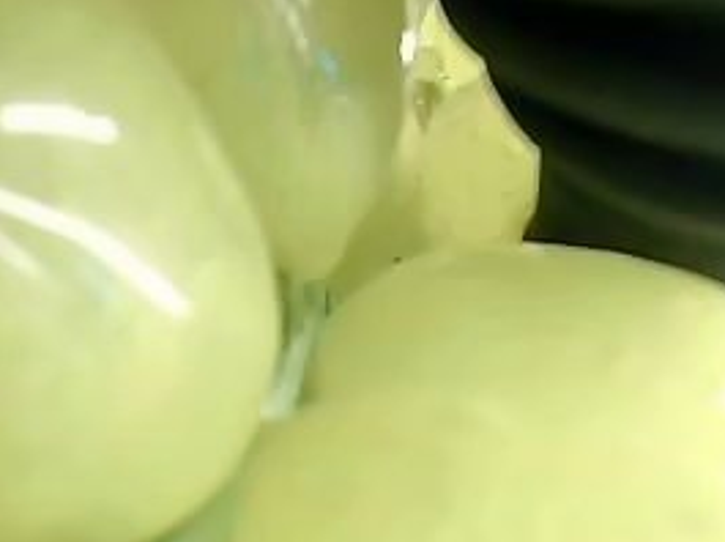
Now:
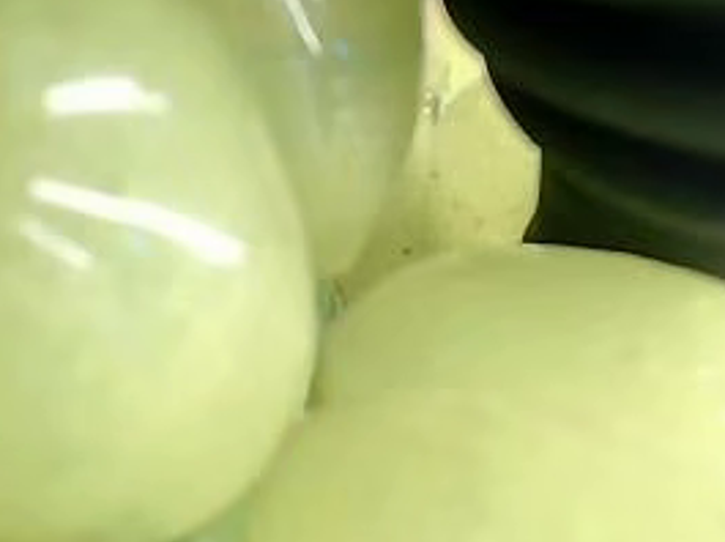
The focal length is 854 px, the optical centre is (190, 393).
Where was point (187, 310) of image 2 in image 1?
moved
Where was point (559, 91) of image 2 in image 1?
on the gripper
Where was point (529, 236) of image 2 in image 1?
on the gripper
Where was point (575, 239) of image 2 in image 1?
on the gripper
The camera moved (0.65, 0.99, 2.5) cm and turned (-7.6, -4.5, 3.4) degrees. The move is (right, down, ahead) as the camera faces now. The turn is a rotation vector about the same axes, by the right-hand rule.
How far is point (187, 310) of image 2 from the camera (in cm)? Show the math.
In image 1: it moved, so can't triangulate
Estimated depth ≈ 6.4 cm
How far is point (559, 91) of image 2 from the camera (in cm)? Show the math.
In image 1: it moves with the camera, so can't triangulate
Estimated depth ≈ 6.5 cm
